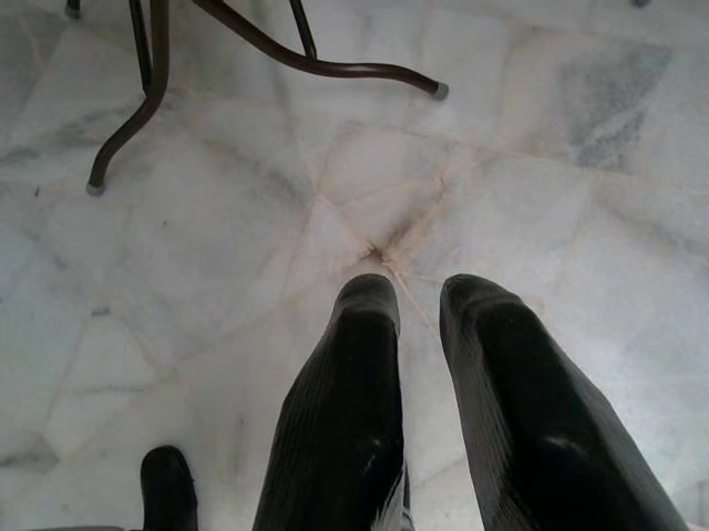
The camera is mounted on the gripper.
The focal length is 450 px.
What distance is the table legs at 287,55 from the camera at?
62.3 centimetres
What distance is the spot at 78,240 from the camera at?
80.0 centimetres
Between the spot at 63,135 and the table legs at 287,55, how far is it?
53.9 centimetres
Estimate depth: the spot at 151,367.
70.3 centimetres
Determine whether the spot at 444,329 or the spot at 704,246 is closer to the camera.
the spot at 444,329
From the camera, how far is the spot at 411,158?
75.0 centimetres
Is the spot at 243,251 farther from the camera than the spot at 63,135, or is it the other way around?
the spot at 63,135
